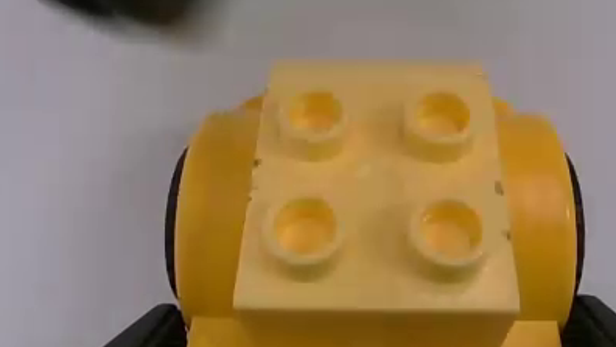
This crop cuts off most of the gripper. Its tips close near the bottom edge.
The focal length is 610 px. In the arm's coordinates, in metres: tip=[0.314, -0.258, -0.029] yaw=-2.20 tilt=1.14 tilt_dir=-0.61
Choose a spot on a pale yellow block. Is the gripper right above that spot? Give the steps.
Pale yellow block: pixel (374, 204)
Going straight down, the gripper lands at: (374, 335)
Gap right in the picture ≈ 0.002 m
Gap up in the picture ≈ 0.003 m
Picture right, in the arm's axes = (cos(yaw), sin(yaw)) = (cos(-2.20), sin(-2.20)) = (-0.589, -0.808)
Picture up, in the arm's axes = (-sin(yaw), cos(yaw)) = (0.808, -0.589)
Move = gap right * picture right + gap up * picture up = 0.002 * (-0.589, -0.808) + 0.003 * (0.808, -0.589) = (0.001, -0.003) m
New position = tip + move = (0.314, -0.258) + (0.001, -0.003) = (0.315, -0.261) m
Length of the move = sqrt(0.001^2 + (-0.003)^2) = 0.003 m
Lined up (within 0.02 m)? 0.003 < 0.02, so yes
